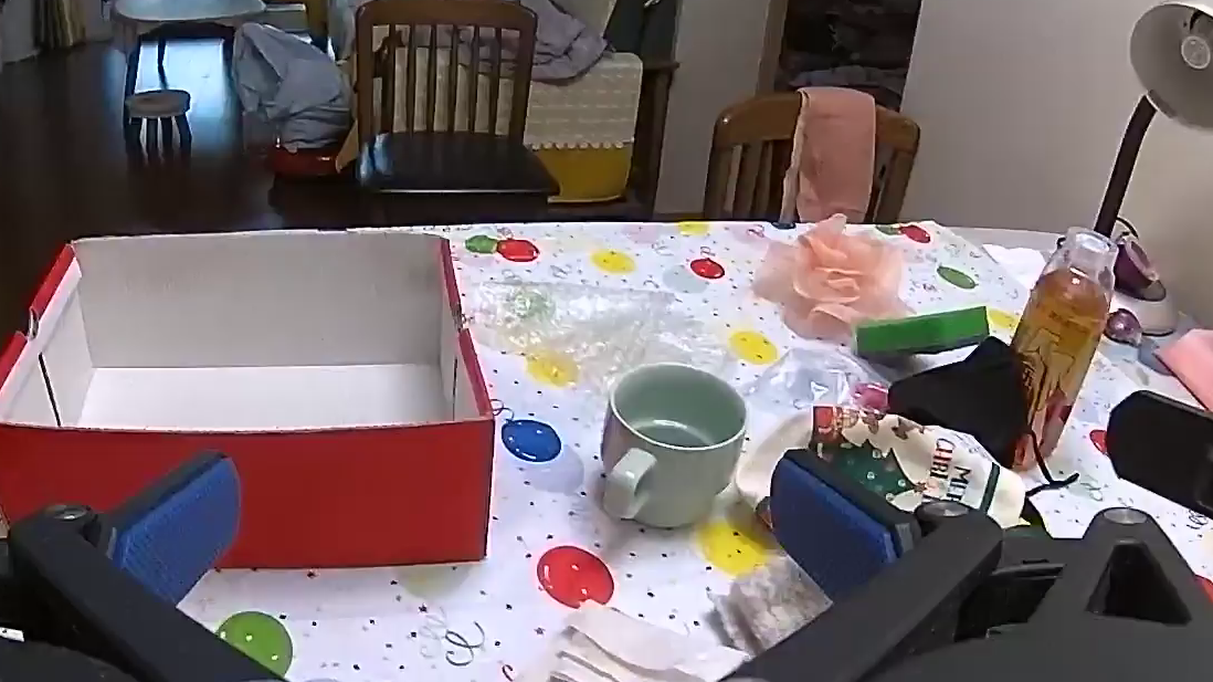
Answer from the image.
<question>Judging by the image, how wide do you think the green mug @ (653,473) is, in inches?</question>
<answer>About 3.2 inches</answer>
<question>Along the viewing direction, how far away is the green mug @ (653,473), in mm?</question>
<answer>About 456 millimeters</answer>
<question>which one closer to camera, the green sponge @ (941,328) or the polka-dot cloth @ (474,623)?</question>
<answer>The polka-dot cloth</answer>
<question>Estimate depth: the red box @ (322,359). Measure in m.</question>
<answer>About 0.612 meters</answer>
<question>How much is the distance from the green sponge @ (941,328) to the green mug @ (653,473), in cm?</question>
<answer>About 29.1 centimeters</answer>
